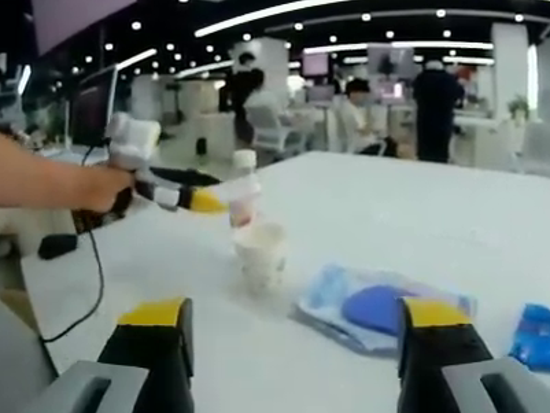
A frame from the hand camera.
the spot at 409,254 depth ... 0.44 meters
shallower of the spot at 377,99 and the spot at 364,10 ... the spot at 377,99
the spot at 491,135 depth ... 2.24 meters
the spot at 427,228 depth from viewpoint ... 0.52 meters
